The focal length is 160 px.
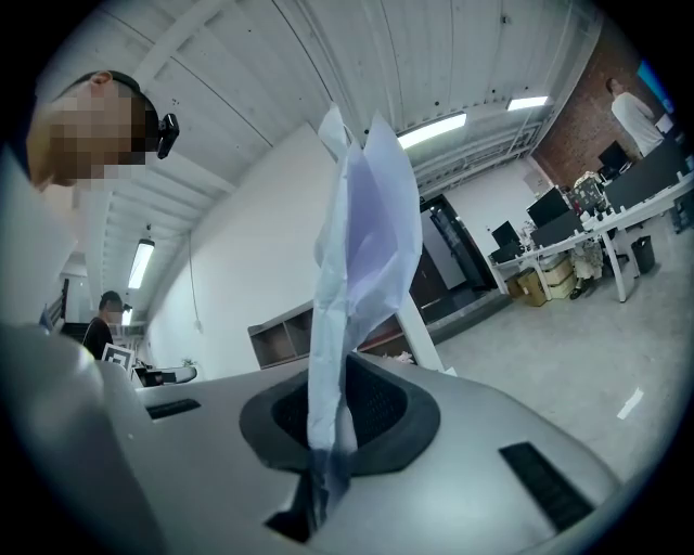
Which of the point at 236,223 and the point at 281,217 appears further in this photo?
the point at 236,223

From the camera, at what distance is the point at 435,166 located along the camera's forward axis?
7.786ft

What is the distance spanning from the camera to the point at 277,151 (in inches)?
50.10

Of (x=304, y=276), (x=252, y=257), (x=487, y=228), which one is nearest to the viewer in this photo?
(x=304, y=276)

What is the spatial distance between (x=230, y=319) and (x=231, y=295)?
0.666 feet

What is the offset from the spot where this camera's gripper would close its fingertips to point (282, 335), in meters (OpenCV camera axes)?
(-0.412, 0.348, 0.879)

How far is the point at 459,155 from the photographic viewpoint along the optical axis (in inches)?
87.07

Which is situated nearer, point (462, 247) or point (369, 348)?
point (369, 348)

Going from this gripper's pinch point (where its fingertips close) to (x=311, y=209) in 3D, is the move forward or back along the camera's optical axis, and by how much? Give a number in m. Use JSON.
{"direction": "forward", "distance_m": 0.937}

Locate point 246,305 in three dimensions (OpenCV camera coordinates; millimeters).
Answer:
(-772, 241, 1133)

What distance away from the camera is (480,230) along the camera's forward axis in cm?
294.1

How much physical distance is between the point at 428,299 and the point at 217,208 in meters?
4.455

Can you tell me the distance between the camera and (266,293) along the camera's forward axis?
1.081 m

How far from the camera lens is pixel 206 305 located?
1333 mm

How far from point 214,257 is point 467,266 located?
15.559 ft

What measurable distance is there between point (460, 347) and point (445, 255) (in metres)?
2.511

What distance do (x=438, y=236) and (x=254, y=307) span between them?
14.548 ft

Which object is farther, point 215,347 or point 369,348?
point 215,347

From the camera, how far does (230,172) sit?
1.332m

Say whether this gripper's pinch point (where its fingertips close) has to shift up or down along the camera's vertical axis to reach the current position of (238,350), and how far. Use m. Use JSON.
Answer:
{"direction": "down", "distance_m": 0.579}

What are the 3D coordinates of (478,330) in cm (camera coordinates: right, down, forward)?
(231.7, 99.3, 234.7)

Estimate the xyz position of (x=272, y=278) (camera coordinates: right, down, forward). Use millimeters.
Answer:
(-515, 29, 1077)

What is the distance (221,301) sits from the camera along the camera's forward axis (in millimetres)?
1248

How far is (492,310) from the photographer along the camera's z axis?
2542 mm

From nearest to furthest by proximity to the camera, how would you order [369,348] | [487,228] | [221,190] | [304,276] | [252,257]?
[369,348], [304,276], [252,257], [221,190], [487,228]

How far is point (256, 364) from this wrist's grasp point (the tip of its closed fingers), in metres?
1.324

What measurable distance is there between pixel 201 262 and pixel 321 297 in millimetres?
2108
